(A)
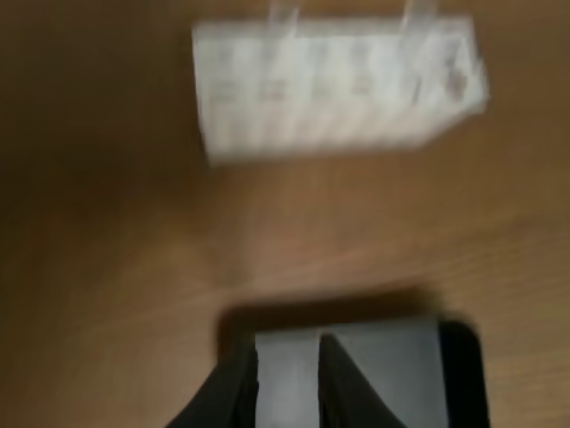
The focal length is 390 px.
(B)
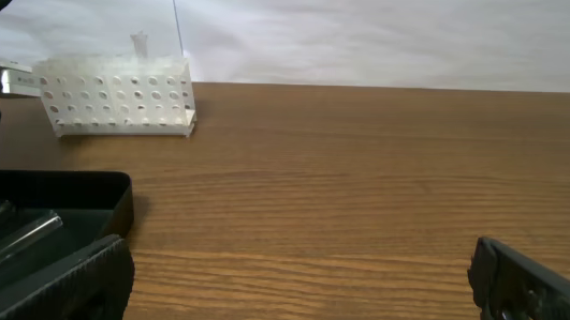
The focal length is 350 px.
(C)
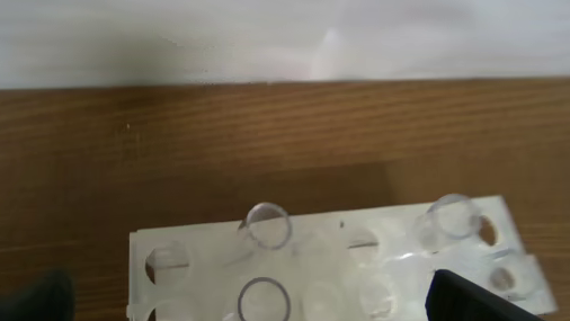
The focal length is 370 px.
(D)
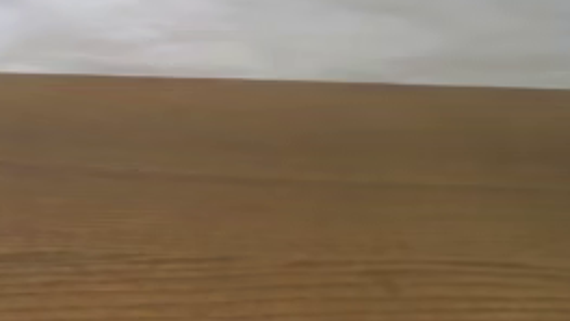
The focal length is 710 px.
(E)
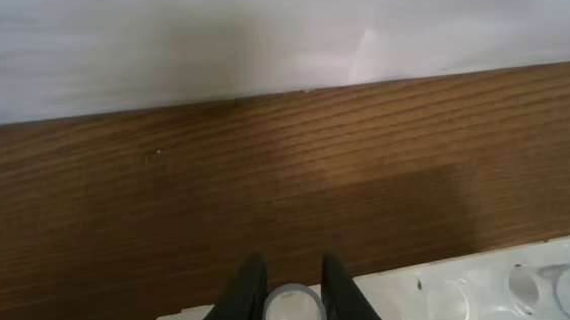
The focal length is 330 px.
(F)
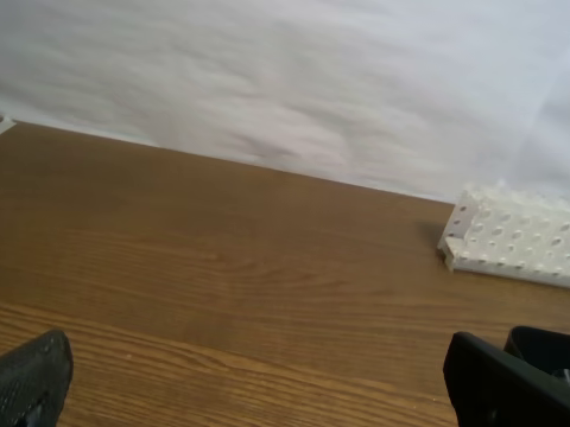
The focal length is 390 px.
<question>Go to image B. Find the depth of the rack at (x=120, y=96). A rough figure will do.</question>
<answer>About 0.45 metres from the camera.</answer>
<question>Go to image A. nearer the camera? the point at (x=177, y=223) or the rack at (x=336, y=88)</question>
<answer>The closer one is the rack at (x=336, y=88).</answer>
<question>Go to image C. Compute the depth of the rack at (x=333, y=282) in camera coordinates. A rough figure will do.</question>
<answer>Estimated at 0.16 metres.</answer>
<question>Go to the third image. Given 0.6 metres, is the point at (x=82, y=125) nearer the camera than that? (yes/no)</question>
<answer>Yes</answer>
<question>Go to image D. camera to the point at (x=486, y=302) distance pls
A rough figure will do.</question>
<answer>It's 0.41 metres away.</answer>
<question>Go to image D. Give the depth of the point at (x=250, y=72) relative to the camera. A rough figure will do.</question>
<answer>About 0.64 metres from the camera.</answer>
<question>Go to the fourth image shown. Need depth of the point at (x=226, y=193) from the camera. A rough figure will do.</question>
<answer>Maybe 0.46 metres.</answer>
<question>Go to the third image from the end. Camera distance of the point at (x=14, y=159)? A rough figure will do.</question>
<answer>Estimated at 0.47 metres.</answer>
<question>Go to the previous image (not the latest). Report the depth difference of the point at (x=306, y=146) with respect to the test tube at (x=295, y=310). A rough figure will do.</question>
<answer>My estimate is 0.16 metres.</answer>
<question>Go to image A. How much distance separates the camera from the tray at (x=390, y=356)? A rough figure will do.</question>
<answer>About 0.30 metres from the camera.</answer>
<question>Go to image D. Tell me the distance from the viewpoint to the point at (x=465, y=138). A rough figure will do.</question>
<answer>Estimated at 0.58 metres.</answer>
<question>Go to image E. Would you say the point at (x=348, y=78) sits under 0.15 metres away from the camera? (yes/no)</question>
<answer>No</answer>
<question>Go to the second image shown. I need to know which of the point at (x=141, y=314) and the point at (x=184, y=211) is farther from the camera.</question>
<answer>It's the point at (x=184, y=211).</answer>
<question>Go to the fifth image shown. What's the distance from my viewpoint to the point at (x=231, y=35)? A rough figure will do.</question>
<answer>0.20 metres or so.</answer>
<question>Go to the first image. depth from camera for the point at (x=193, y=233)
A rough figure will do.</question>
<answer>About 0.30 metres from the camera.</answer>
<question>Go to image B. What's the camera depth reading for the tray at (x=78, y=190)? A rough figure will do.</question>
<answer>The camera is 0.34 metres from the tray at (x=78, y=190).</answer>
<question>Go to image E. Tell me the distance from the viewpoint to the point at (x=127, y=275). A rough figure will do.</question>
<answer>It's about 0.21 metres away.</answer>
